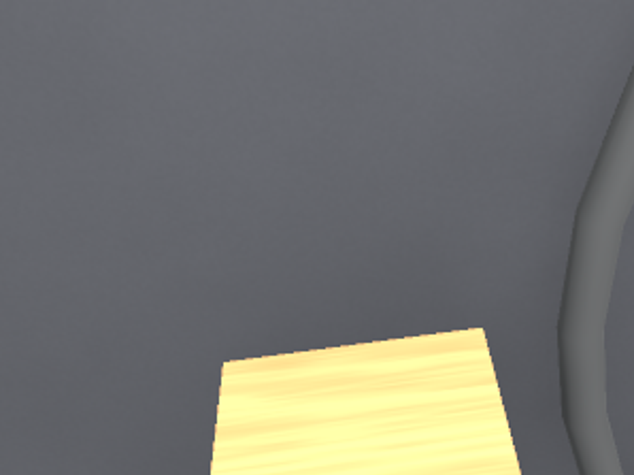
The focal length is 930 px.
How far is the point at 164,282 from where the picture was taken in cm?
13.2

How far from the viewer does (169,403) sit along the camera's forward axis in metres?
0.144

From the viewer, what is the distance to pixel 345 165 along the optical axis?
0.122 m

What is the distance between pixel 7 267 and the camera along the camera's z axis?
130mm

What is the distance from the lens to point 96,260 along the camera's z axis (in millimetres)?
130

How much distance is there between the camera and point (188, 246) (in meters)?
0.128

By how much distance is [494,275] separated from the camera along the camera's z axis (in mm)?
132
